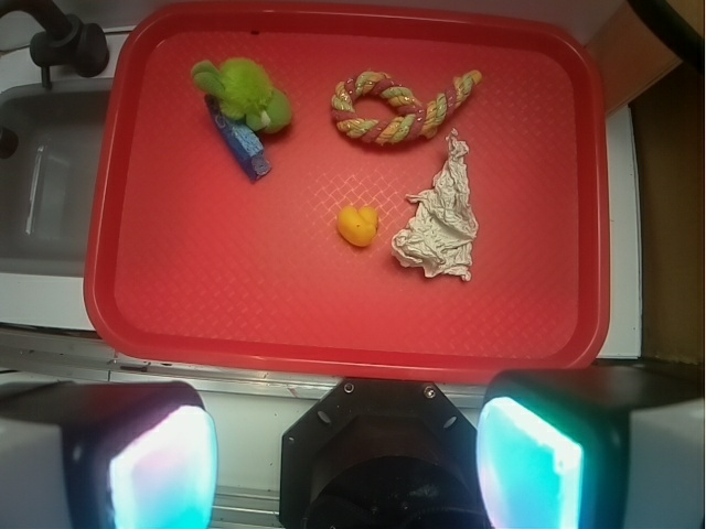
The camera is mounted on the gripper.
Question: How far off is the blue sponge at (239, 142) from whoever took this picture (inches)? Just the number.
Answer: 10.8

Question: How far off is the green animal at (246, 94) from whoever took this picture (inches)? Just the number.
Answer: 10.1

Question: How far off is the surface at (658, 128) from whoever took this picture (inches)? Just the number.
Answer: 10.7

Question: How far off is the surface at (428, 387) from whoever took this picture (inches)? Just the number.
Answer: 10.6

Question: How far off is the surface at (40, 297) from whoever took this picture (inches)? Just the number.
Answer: 12.3

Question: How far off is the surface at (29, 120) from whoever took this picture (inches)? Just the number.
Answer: 12.9

